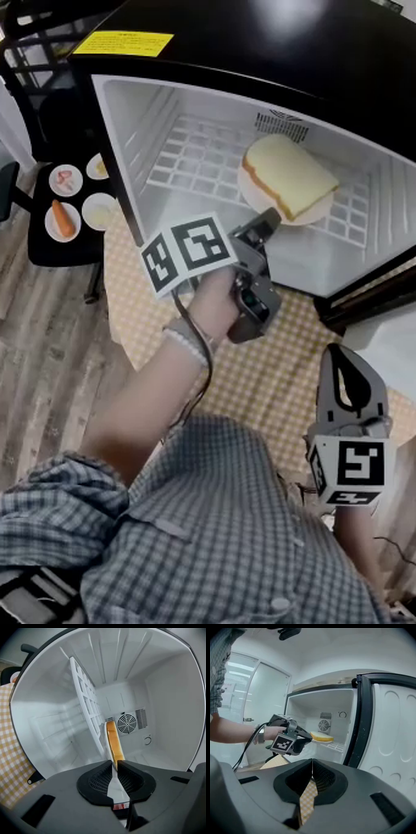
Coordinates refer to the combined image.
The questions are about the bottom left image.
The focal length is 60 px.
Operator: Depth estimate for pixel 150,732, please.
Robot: Looks like 24.1 cm.
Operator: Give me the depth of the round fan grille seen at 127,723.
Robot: Maybe 23.3 cm.
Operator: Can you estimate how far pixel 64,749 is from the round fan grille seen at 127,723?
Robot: About 26.5 cm.
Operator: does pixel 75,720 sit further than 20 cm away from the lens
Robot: Yes.
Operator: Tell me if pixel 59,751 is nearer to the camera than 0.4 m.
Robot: Yes.
